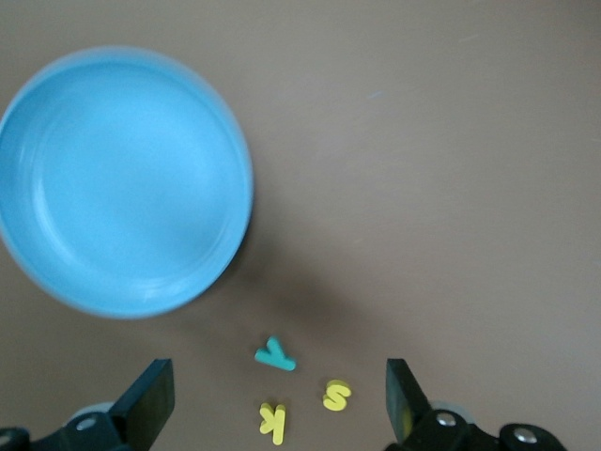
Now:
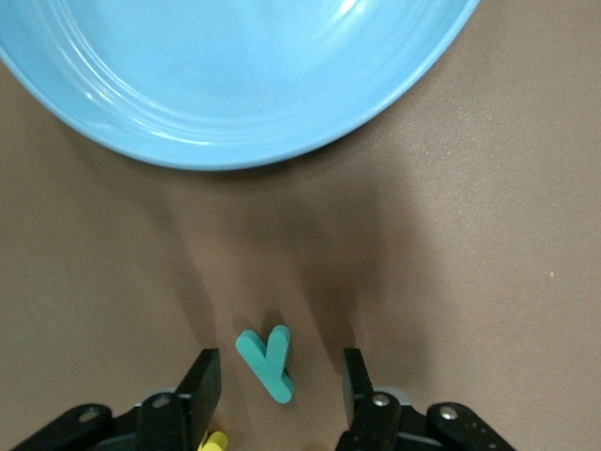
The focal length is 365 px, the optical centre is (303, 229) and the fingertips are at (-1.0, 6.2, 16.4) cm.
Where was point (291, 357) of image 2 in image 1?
[285, 346]
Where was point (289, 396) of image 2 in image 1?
[294, 365]
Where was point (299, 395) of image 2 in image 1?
[300, 362]
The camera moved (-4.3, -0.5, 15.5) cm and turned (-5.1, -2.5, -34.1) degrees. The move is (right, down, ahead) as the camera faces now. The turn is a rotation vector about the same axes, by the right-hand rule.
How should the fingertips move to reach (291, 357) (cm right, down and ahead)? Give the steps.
In image 1: (285, 346)
Lens distortion: small
Without the rotation = (285, 346) rotated by (5.1, 2.5, 34.1) degrees = (249, 288)
Disparity in y = 288 - 357 = -69 px
Pixels from centre = 288 - 229 = 59 px
Depth = (focal length * move down - pixels from centre * move ahead) / disparity = (365 * (-0.5) - 59 * 15.5) / (-69) = (-182.5 - 914.5) / (-69) = -1097 / (-69) = 15.9 cm
Right of the camera = (x - centre x) * depth / focal length = (291 - 303) * 15.9 / 365 = -0.5 cm
Down from the camera = (y - centre y) * depth / focal length = (357 - 229) * 15.9 / 365 = 5.6 cm
Offset = (right, down, depth) - fingertips = (-0.5, 5.6, 15.9) - (-1.0, 6.2, 16.4) = (0.5, -0.6, -0.5) cm
Between the fingers? yes
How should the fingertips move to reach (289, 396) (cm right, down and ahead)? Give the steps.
In image 1: (294, 365)
Lens distortion: small
Without the rotation = (294, 365) rotated by (5.1, 2.5, 34.1) degrees = (246, 308)
Disparity in y = 308 - 396 = -88 px
Pixels from centre = 308 - 229 = 79 px
Depth = (focal length * move down - pixels from centre * move ahead) / disparity = (365 * (-0.5) - 79 * 15.5) / (-88) = (-182.5 - 1224.5) / (-88) = -1407 / (-88) = 16.0 cm
Right of the camera = (x - centre x) * depth / focal length = (289 - 303) * 16.0 / 365 = -0.6 cm
Down from the camera = (y - centre y) * depth / focal length = (396 - 229) * 16.0 / 365 = 7.3 cm
Offset = (right, down, depth) - fingertips = (-0.6, 7.3, 16.0) - (-1.0, 6.2, 16.4) = (0.4, 1.1, -0.4) cm
Between the fingers? maybe
